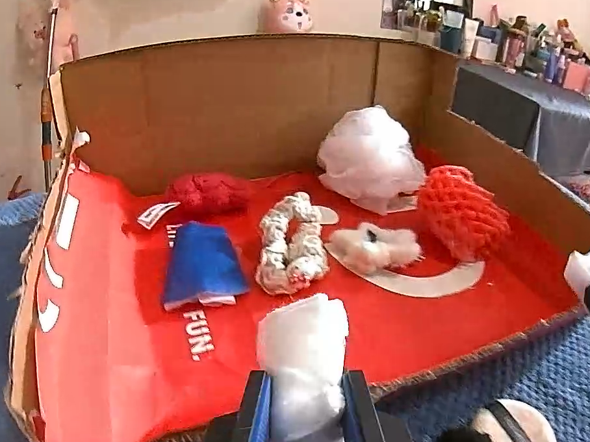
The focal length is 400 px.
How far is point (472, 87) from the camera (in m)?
0.95
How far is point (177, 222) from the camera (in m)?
0.31
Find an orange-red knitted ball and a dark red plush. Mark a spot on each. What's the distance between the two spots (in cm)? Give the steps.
Orange-red knitted ball: at (461, 211), depth: about 27.5 cm
Dark red plush: at (211, 193), depth: about 30.2 cm
Gap across the image: about 18.7 cm
Depth gap = 30.2 - 27.5 = 2.7 cm
Straight-line distance = sqrt(gap across the image^2 + depth gap^2) = sqrt(18.7^2 + 2.7^2) = 18.9 cm
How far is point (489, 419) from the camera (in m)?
0.18
